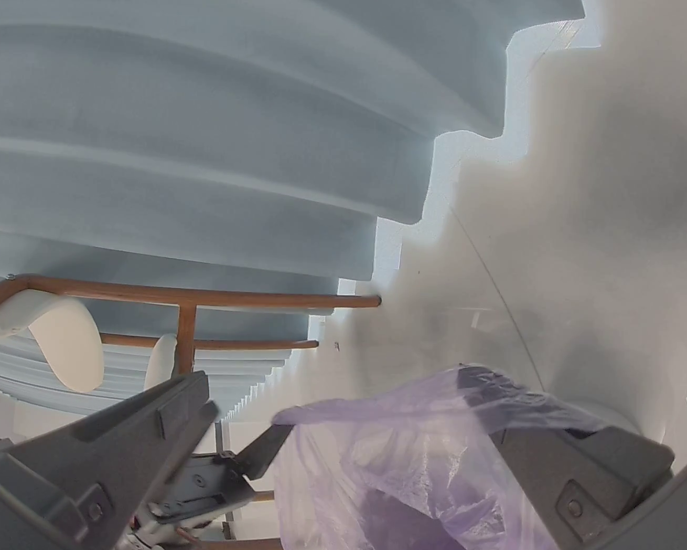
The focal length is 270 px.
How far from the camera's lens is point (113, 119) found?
21.0 centimetres

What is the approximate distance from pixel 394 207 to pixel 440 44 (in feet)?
0.80

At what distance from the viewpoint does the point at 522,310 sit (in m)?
0.33

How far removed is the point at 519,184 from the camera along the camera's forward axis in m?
0.34

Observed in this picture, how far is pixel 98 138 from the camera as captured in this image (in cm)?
20.7

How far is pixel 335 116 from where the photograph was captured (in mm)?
338

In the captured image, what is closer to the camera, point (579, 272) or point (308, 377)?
point (579, 272)

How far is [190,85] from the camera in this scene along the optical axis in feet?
0.79

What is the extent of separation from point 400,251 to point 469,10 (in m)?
0.44

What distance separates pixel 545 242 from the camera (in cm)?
30.3

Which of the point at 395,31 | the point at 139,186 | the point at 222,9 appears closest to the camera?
the point at 222,9

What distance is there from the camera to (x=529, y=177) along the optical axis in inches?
12.69

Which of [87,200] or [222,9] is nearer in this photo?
[222,9]

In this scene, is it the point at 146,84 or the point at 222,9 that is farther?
the point at 146,84

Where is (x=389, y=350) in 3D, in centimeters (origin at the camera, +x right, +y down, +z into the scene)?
(9.6, 15.9, 56.4)

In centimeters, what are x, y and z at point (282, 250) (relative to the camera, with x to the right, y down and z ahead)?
(-11.1, -4.4, 49.2)

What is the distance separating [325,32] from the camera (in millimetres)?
185

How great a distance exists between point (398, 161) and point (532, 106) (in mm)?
225

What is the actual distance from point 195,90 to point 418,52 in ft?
0.83

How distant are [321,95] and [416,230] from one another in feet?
1.03

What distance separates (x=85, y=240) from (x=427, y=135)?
591 millimetres

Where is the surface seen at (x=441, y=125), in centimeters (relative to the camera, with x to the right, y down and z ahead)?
(15.9, -23.4, 38.0)

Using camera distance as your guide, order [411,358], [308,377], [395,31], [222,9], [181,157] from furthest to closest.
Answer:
[308,377], [411,358], [181,157], [395,31], [222,9]
